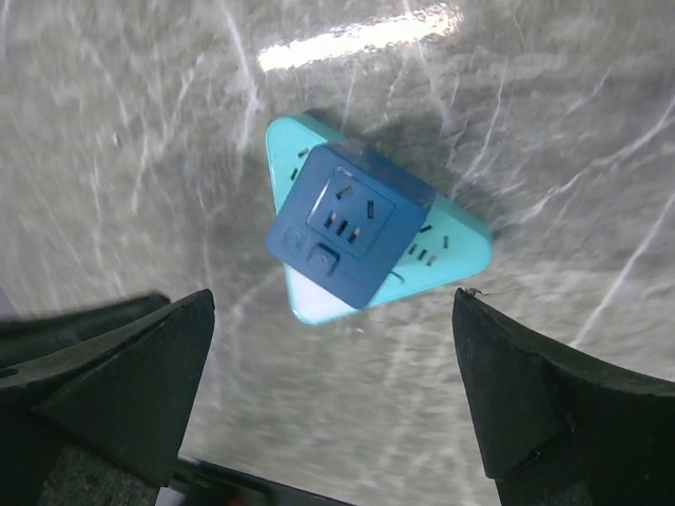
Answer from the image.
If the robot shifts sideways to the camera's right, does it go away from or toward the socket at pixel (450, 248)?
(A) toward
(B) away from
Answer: (A) toward
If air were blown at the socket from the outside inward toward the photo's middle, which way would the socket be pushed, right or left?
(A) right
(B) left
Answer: (B) left
